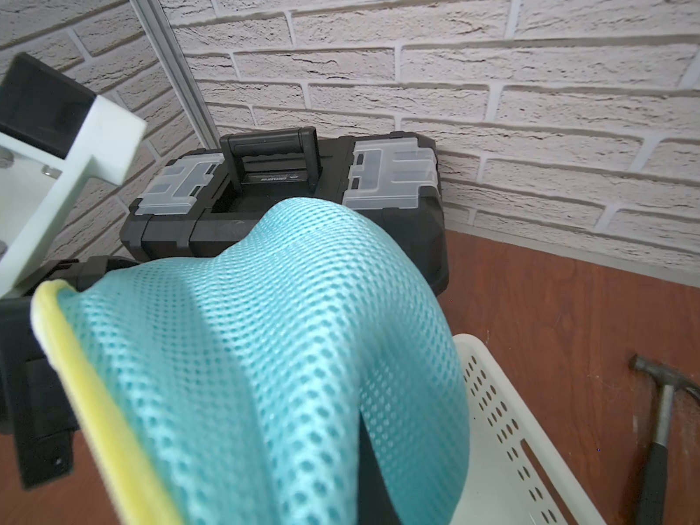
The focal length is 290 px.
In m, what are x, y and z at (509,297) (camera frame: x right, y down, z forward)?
(0.223, 0.045, 0.423)

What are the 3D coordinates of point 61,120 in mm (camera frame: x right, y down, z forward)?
(-139, -64, 135)

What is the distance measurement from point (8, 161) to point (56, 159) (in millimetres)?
33

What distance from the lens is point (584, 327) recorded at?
383mm

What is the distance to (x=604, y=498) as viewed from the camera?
11.11 inches

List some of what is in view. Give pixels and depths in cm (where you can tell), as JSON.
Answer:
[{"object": "black toolbox", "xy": [279, 195]}, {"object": "mesh", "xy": [276, 341]}, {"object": "hammer", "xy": [661, 422], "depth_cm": 30.4}]

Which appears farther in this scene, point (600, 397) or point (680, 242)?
point (680, 242)

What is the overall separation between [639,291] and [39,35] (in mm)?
934

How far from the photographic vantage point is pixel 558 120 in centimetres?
36.9

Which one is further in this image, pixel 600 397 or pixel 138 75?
pixel 138 75

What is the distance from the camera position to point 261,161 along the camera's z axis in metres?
0.370

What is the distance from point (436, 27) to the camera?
36.6 cm

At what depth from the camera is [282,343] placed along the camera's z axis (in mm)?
78

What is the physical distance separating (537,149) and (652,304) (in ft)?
0.768

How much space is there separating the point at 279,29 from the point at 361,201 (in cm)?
34.4

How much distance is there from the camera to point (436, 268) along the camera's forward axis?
1.060 feet

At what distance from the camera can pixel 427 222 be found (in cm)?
29.5

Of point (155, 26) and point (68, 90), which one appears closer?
point (68, 90)
